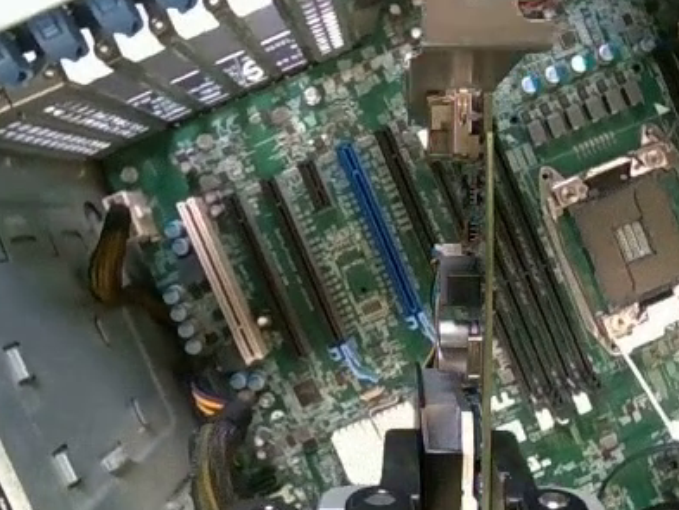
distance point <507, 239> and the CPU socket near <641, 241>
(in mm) Estimated: 69 millimeters.
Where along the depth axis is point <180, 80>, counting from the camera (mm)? Close to 289 millimeters.
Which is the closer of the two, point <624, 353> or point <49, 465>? Should be point <49, 465>.
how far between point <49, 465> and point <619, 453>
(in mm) Around 264 millimeters.
